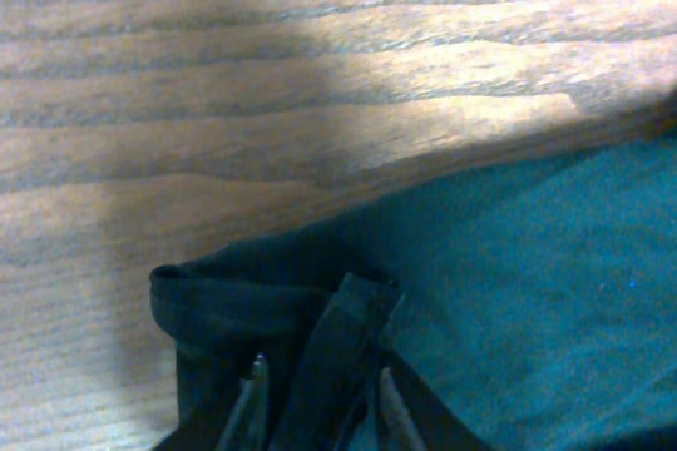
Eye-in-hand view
Prompt: Which way and how far, horizontally and vertically, to line the fingers up with the garment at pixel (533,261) in cm? Round it.
Response: Right 6 cm / up 1 cm.

Prompt: Robot, how far forward along the approach axis is the garment from your fingertips in cm? Round it.
Response: Approx. 3 cm.

